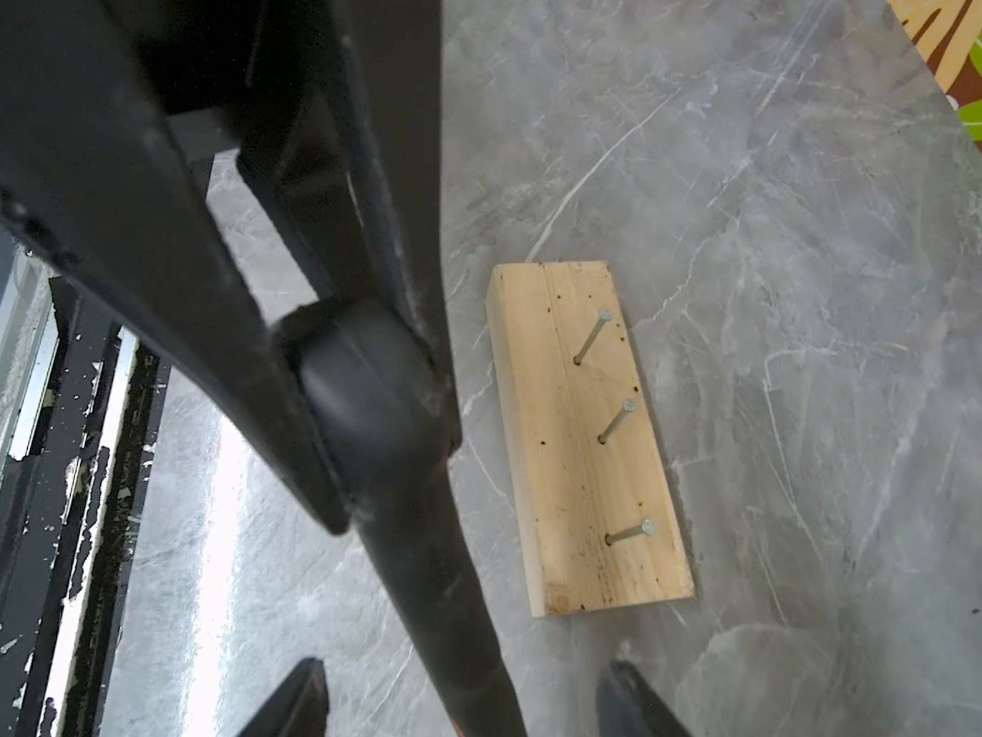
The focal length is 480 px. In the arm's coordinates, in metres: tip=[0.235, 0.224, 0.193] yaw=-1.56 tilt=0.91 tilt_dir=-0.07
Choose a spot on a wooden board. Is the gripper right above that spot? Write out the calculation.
Wooden board: pixel (587, 458)
Where the gripper would land: (456, 682)
Offset right in the picture ≈ 0.085 m
Offset up in the picture ≈ 0.098 m
Picture right, in the arm's axes = (cos(yaw), sin(yaw)) = (cos(-1.56), sin(-1.56)) = (0.011, -1.000)
Picture up, in the arm's axes = (-sin(yaw), cos(yaw)) = (1.000, 0.011)
Move = offset right × picture right + offset up × picture up = 0.085 × (0.011, -1.000) + 0.098 × (1.000, 0.011) = (0.099, -0.084) m
Goal = tip + move = (0.235, 0.224) + (0.099, -0.084) = (0.334, 0.140) m
Length of the move = √(0.099² + (-0.084)²) = 0.130 m
Lined up (within 0.02 m)? 0.130 ≥ 0.02, so no
